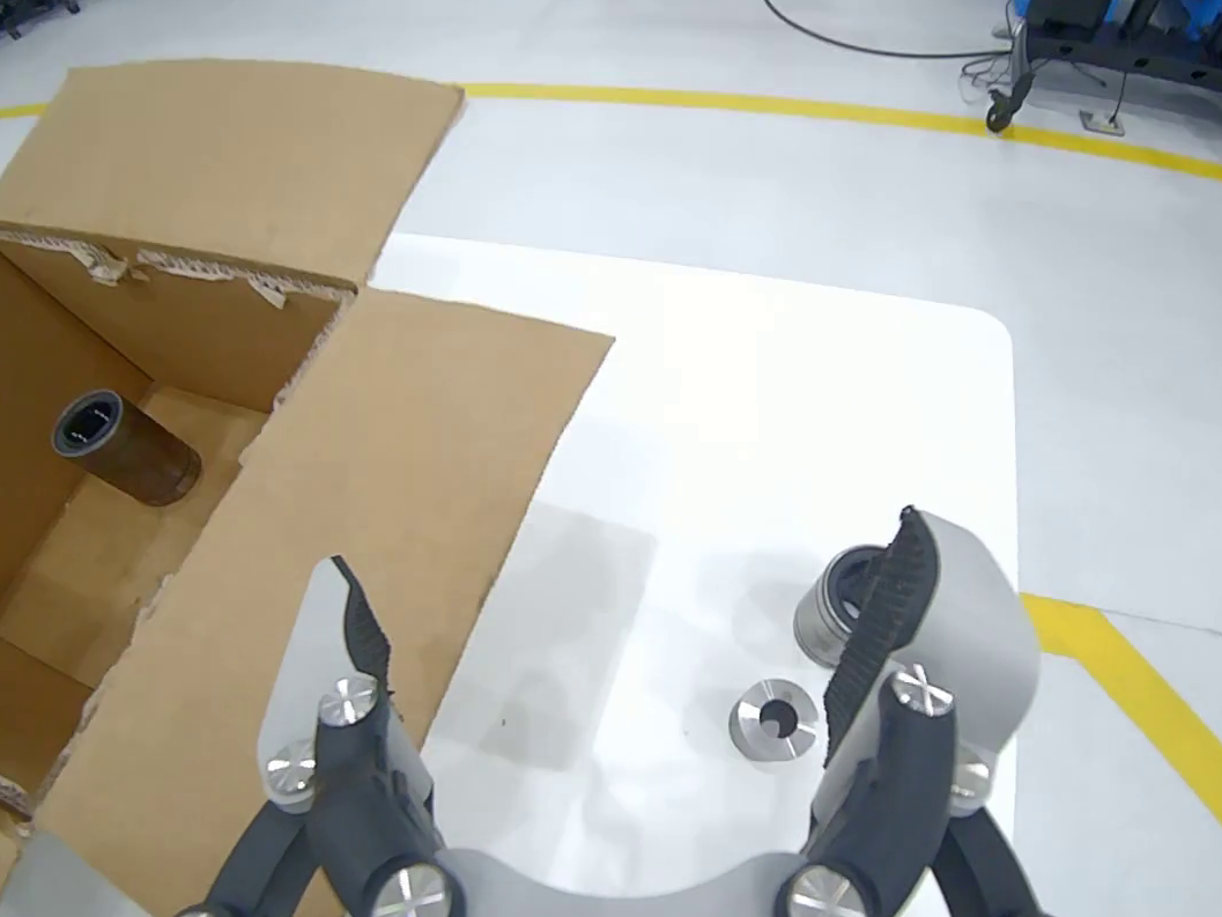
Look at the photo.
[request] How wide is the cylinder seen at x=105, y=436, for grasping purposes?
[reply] Roughly 51 millimeters.
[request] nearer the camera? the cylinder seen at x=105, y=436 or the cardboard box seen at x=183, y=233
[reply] The cardboard box.
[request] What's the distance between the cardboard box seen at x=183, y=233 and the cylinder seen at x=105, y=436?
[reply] Roughly 152 millimeters.
